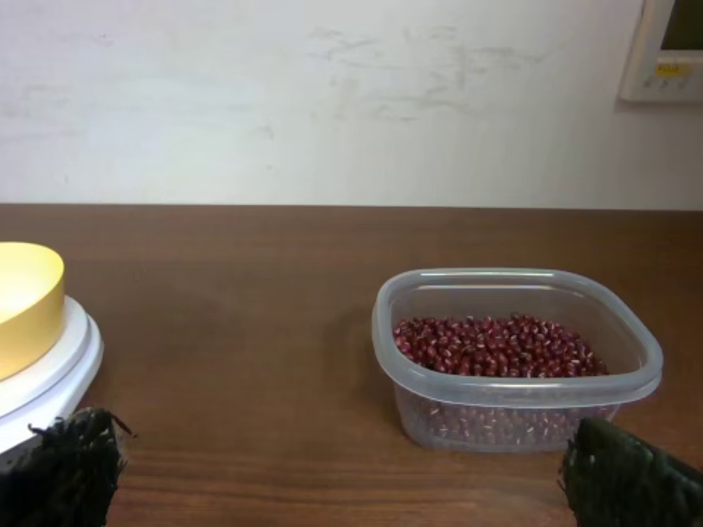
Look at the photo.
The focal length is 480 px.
Which is the more distant of the surface at (599, 170) and the surface at (255, 467)? Answer in JSON.
Answer: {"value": "surface at (599, 170)"}
I need to know if the surface at (529, 333) is closer than 40 centimetres to the camera. Answer in JSON.
Answer: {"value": true}
The surface at (412, 485) and the surface at (466, 372): distance (cm)? No need to be exact. Answer in JSON.
Answer: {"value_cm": 7}
Pick the farther one: the surface at (202, 251) or the surface at (466, 372). Answer in JSON.
Answer: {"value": "surface at (202, 251)"}
quick q: the surface at (561, 54) under 70 centimetres from the cam? Answer in JSON.
Answer: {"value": true}
